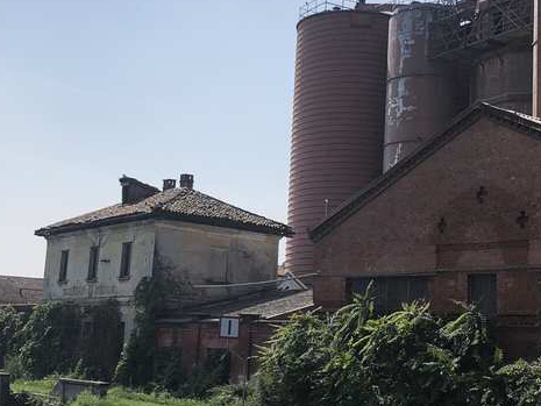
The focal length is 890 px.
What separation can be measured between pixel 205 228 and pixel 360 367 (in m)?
12.0

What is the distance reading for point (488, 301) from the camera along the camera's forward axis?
1913cm

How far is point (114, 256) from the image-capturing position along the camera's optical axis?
1210 inches

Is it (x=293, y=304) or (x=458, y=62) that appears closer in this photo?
(x=293, y=304)

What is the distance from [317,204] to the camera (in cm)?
3729

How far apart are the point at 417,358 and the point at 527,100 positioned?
1568cm

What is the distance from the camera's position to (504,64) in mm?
31663

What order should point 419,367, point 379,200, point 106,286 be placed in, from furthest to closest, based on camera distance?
point 106,286 > point 379,200 > point 419,367

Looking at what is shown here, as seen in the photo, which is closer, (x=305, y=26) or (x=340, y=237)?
(x=340, y=237)

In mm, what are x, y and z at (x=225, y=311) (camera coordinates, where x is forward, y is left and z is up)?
(26975, 1374, -3282)

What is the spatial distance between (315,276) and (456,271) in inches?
186

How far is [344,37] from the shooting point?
38.4 metres

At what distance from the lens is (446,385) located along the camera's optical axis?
57.6 ft

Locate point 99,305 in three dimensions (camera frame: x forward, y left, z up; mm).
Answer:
(30302, 5815, -3480)

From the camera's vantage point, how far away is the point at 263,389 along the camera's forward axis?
68.3 ft

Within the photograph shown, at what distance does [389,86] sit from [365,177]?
12.9 feet

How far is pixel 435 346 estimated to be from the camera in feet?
60.7

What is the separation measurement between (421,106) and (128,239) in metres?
12.6

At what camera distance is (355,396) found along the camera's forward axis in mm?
19059

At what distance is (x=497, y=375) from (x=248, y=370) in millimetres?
8274

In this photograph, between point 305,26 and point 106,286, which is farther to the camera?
point 305,26

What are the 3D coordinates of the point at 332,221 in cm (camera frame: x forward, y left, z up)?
(2310, -161, -48)

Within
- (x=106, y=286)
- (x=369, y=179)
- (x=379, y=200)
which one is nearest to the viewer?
(x=379, y=200)
